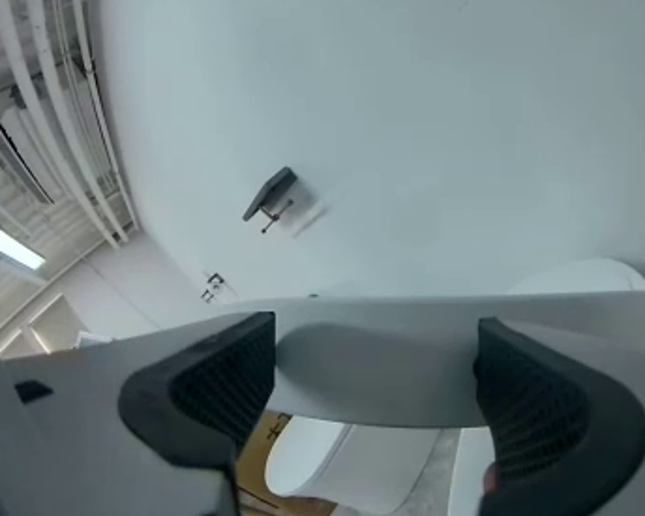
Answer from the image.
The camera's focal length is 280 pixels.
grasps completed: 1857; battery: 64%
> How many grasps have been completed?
1857 grasps have been completed.
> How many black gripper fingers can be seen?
Two
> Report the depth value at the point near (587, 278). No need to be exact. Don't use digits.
Fifteen inches.
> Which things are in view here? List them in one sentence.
There are two black gripper fingers, a pale wall, a dark object mounted on the wall, smooth white curved objects, and a ceiling with pipes and a bright light.
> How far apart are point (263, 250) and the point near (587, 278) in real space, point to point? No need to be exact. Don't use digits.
Forty-nine inches.
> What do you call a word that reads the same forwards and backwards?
A palindrome
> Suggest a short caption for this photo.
Gripper view of a white wall
